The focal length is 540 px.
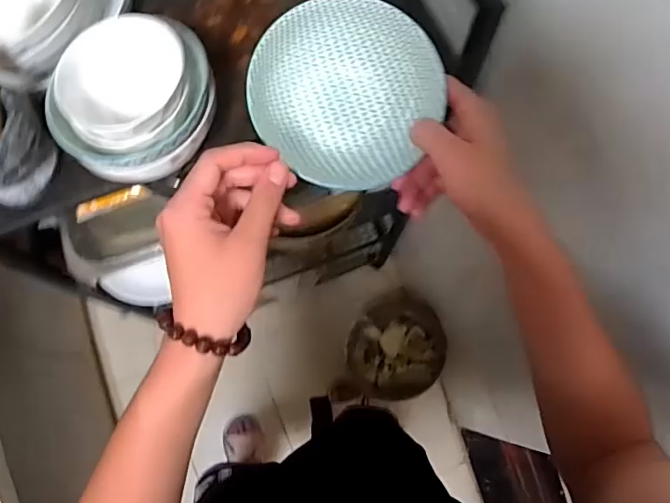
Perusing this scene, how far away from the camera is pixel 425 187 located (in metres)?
0.425

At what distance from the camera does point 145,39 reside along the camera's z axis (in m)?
0.410

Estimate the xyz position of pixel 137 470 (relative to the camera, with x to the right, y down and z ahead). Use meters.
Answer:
(-0.132, 0.160, 0.342)

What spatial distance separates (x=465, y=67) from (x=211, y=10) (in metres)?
0.290

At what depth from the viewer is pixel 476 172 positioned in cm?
37.6

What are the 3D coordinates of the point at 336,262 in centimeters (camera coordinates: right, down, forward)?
(0.4, 3.0, 147.9)

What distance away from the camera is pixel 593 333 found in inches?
14.94

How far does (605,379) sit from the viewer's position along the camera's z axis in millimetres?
376

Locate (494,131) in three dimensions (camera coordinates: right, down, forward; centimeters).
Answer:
(12.2, -8.7, 38.8)

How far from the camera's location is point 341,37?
0.384 m

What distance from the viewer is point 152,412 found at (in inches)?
13.54

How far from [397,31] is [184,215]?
21.2 cm

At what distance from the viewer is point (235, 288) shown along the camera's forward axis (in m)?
0.346

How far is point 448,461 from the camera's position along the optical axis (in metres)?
1.523
